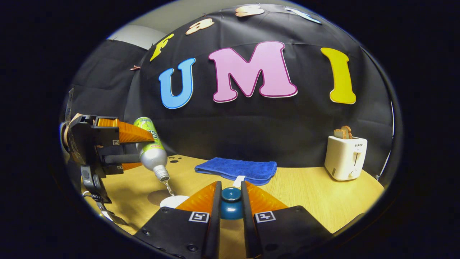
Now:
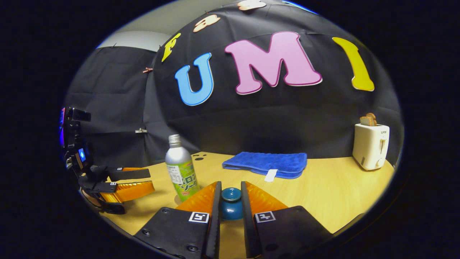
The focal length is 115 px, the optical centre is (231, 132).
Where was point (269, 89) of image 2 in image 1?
[244, 99]
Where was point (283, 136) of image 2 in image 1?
[253, 144]
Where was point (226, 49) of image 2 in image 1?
[210, 56]
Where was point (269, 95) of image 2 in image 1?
[244, 105]
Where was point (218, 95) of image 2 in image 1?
[196, 101]
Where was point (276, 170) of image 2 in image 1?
[244, 177]
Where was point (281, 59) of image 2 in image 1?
[260, 70]
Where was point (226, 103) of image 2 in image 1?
[203, 110]
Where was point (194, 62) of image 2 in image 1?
[179, 66]
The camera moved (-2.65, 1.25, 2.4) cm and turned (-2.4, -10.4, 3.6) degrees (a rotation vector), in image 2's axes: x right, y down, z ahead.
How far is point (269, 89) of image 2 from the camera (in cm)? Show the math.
In image 1: (244, 99)
Lens distortion: too large to triangulate
Depth: about 41.1 cm
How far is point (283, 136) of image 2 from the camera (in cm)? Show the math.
In image 1: (253, 144)
Lens distortion: small
With the camera's turn undone = (253, 144) rotated by (2.4, 10.4, -3.6) degrees = (276, 138)
Parallax in x = 276 - 283 = -7 px, too small to triangulate
Depth: about 45.9 cm
